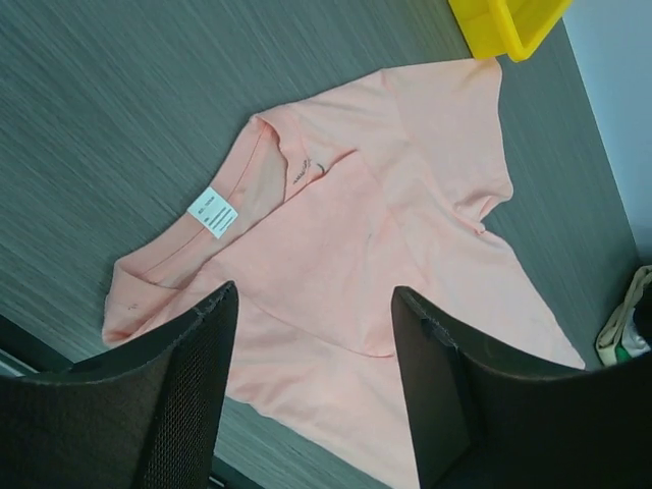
**Tell me the gap between the fingertips and the white label. I need it in inches.**
7.2 in

**Along the line the hand is pointing, how far ahead of the fingertips does the sleeve at (446, 101) lie (inches)?**
12.8 in

**Quick check: fingertips to the pink fabric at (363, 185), along the approach axis, how far (inches)?**
8.3 in

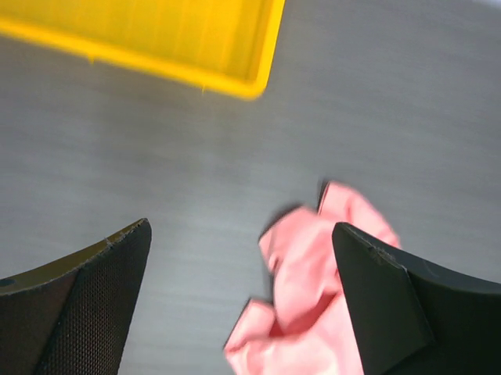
**Tell me the gap between the fingertips and the pink cloth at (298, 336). I need it in inches.**
10.9 in

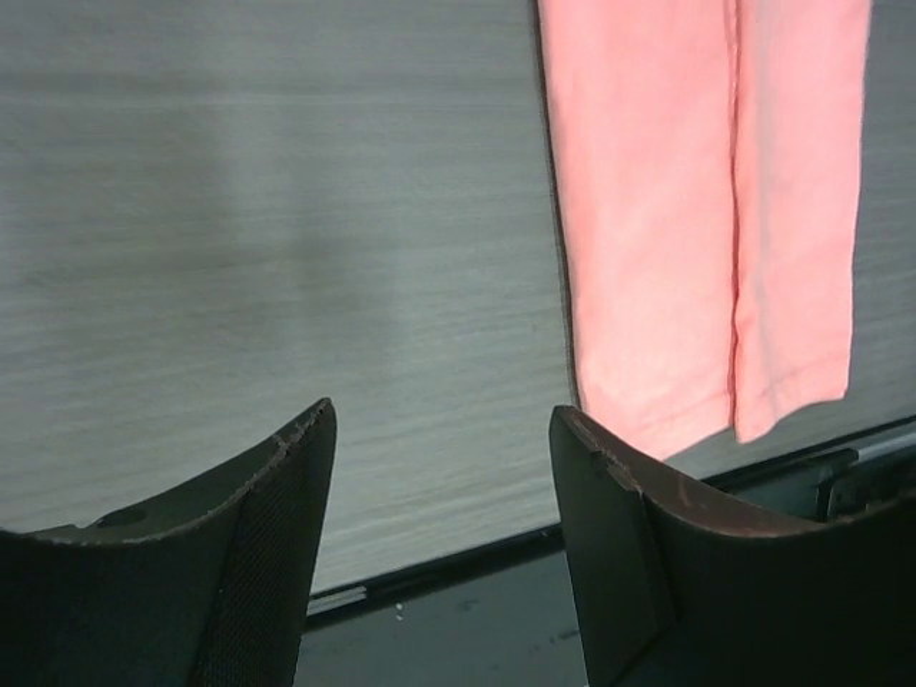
**Tell me the gap between the fingertips and the pink fabric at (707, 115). I need it in inches.**
9.8 in

